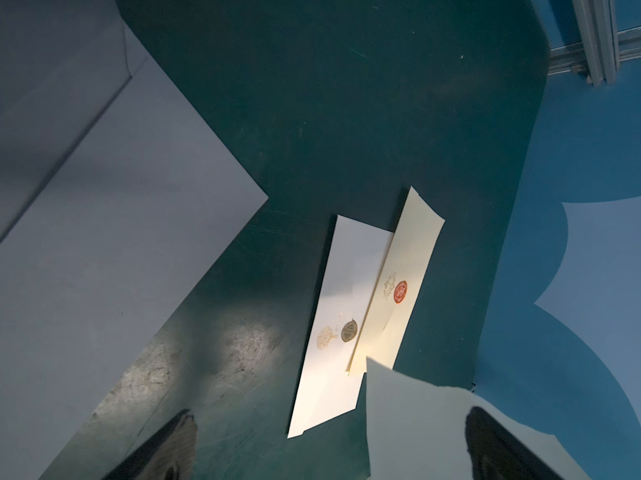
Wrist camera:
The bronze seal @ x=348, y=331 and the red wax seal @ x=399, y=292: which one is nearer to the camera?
The bronze seal
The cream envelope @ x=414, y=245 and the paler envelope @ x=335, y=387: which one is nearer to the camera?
The paler envelope
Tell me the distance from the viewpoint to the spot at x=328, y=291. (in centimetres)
26.7 centimetres
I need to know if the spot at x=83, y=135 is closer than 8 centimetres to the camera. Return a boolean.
False
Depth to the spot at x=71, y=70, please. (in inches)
5.3 inches
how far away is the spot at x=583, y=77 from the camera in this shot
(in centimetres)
51.0 centimetres
